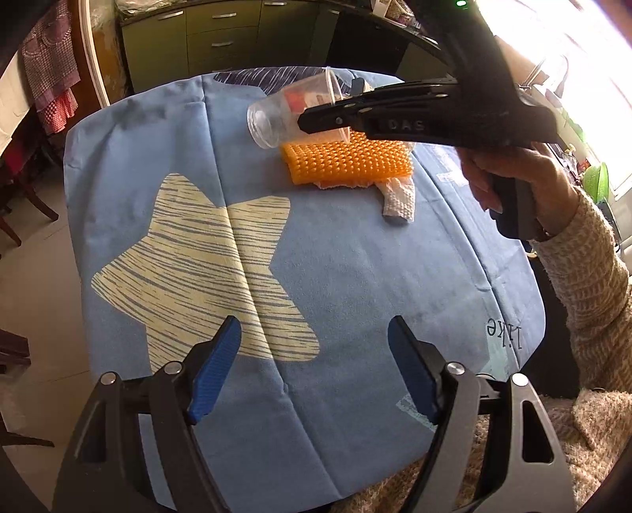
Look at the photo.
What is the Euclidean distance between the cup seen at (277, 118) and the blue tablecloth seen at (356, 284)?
16.7 cm
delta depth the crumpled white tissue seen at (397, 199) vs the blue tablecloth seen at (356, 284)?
3.8 cm
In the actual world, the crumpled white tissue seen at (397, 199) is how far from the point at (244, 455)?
28.4 cm
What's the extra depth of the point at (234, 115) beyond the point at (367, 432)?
10.9 cm
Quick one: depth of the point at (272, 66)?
135.0 cm
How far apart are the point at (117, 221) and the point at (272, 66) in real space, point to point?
179.8 cm
